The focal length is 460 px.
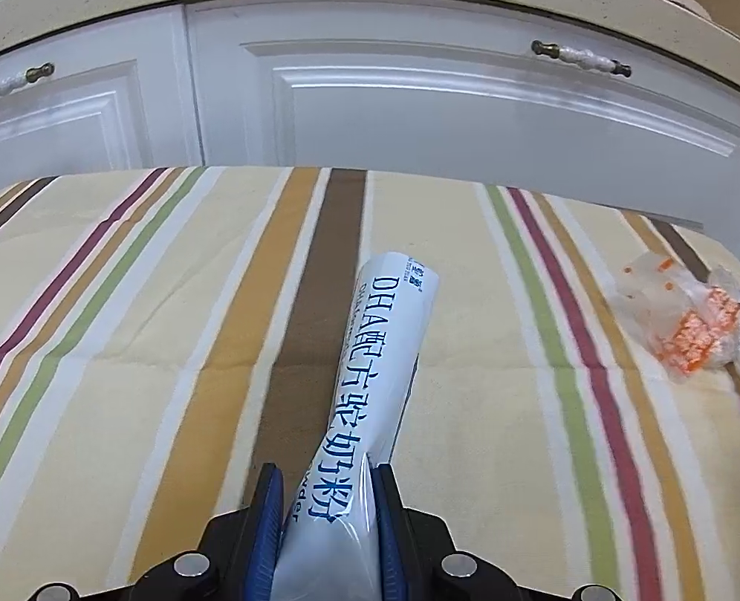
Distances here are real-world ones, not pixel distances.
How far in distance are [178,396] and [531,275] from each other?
211 millimetres

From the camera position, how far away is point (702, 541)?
135 mm

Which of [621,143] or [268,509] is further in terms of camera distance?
[621,143]

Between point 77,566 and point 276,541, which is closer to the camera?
point 276,541

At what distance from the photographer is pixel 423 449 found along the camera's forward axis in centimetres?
17.1

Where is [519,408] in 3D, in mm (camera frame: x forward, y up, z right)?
(189, -45, 66)

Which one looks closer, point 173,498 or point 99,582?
point 99,582

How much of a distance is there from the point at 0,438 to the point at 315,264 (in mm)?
195

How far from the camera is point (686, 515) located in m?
0.145

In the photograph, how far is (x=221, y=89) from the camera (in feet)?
1.387

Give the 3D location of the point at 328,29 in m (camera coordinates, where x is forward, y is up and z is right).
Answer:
(0.392, 0.268, -0.034)

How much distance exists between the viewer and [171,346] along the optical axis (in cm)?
20.7

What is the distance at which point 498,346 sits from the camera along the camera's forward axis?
0.220m

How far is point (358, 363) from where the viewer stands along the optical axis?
0.430 feet

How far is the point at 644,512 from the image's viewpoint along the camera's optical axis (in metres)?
0.148

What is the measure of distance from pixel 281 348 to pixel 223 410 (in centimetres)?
4.3

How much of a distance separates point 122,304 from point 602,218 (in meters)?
0.366

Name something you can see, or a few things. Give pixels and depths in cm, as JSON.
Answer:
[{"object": "long white sachet", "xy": [372, 392], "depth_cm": 12.2}, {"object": "striped tablecloth", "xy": [67, 348], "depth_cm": 20.2}]
